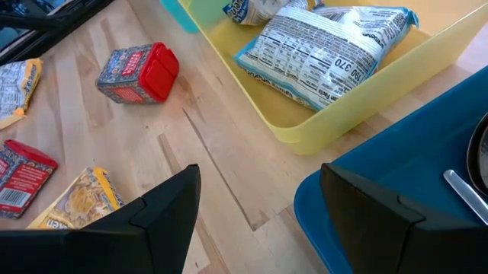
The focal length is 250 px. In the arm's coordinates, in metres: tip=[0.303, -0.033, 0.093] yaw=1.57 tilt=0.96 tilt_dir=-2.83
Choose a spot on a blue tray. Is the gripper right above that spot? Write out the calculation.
Blue tray: pixel (404, 158)
Going straight down, the gripper lands at: (287, 199)
Offset right in the image ≈ 0.074 m
Offset up in the image ≈ 0.036 m
Image right, in the arm's axes = (cos(yaw), sin(yaw)) = (cos(1.57), sin(1.57)) = (0.001, 1.000)
Image up, in the arm's axes = (-sin(yaw), cos(yaw)) = (-1.000, 0.001)
Move = offset right × image right + offset up × image up = 0.074 × (0.001, 1.000) + 0.036 × (-1.000, 0.001) = (-0.036, 0.074) m
New position = tip + move = (0.303, -0.033) + (-0.036, 0.074) = (0.267, 0.041) m
Length of the move = √((-0.036)² + 0.074²) = 0.082 m
Lined up (within 0.02 m)? 0.082 ≥ 0.02, so no
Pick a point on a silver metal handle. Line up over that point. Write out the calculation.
Silver metal handle: pixel (463, 189)
Going straight down, the gripper lands at: (287, 199)
Offset right in the image ≈ 0.101 m
Offset up in the image ≈ 0.011 m
Image right, in the arm's axes = (cos(yaw), sin(yaw)) = (cos(1.57), sin(1.57)) = (0.001, 1.000)
Image up, in the arm's axes = (-sin(yaw), cos(yaw)) = (-1.000, 0.001)
Move = offset right × image right + offset up × image up = 0.101 × (0.001, 1.000) + 0.011 × (-1.000, 0.001) = (-0.011, 0.101) m
New position = tip + move = (0.303, -0.033) + (-0.011, 0.101) = (0.292, 0.068) m
Length of the move = √((-0.011)² + 0.101²) = 0.102 m
Lined up before the move (within 0.02 m)? 0.102 ≥ 0.02, so no
